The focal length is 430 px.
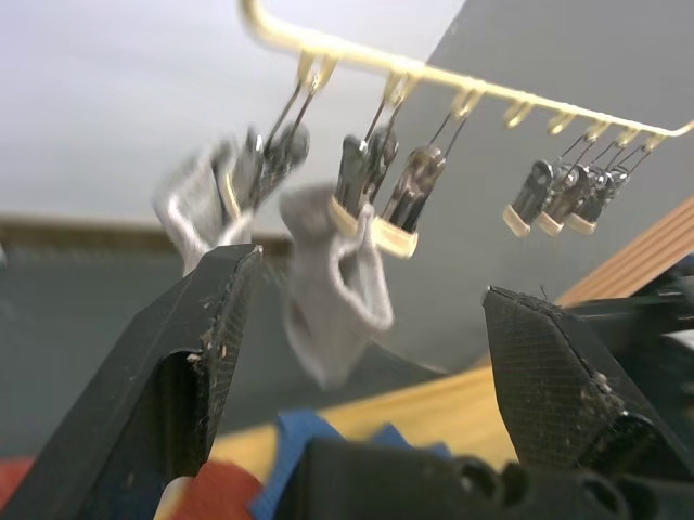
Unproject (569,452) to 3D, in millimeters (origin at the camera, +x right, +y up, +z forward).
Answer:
(37, -32, 70)

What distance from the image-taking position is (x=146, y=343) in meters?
0.064

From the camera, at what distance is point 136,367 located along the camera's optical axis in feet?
0.199

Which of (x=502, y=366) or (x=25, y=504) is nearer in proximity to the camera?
(x=25, y=504)

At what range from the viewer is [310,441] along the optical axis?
0.057 metres

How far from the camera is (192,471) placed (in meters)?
0.071

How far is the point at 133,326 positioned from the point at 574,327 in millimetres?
78

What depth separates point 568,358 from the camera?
7.3 centimetres

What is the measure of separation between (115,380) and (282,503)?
2.9 cm

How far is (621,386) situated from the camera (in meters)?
0.066

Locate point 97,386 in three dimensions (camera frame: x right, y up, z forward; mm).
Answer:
(-35, -17, 59)

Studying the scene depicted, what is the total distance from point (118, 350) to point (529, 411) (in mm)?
73

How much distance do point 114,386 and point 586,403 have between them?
7.1 centimetres

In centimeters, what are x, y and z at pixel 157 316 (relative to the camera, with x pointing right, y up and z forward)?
(-3.1, -0.9, 6.9)

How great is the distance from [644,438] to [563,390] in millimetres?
14

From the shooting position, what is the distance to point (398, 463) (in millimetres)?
54

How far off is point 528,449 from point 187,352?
6.4cm

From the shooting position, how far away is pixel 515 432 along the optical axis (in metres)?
0.084

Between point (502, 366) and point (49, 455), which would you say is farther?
point (502, 366)

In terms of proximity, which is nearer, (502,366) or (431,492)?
(431,492)

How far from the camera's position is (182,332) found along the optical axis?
0.066 meters
